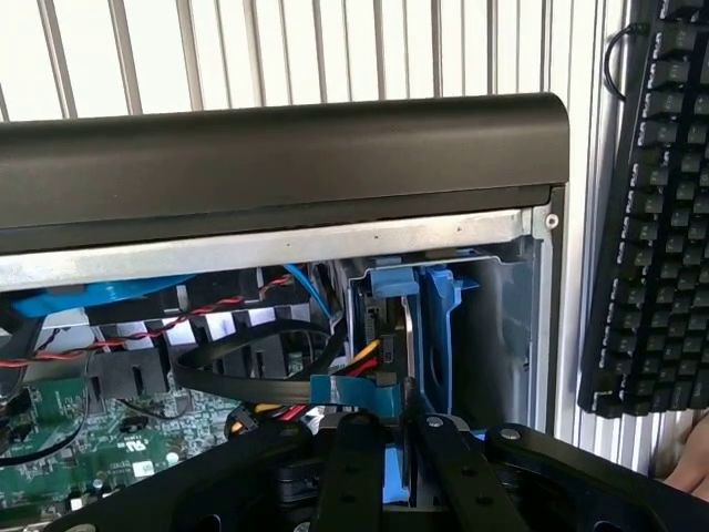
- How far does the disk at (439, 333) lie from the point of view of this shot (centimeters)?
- 20.2 cm.
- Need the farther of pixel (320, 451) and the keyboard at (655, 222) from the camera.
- The keyboard at (655, 222).
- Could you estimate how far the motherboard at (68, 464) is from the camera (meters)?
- 0.303 m.
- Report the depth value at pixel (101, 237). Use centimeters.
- 13.1 cm.
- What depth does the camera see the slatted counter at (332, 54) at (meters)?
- 0.288 m.
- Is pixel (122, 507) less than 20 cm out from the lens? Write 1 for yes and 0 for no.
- 1
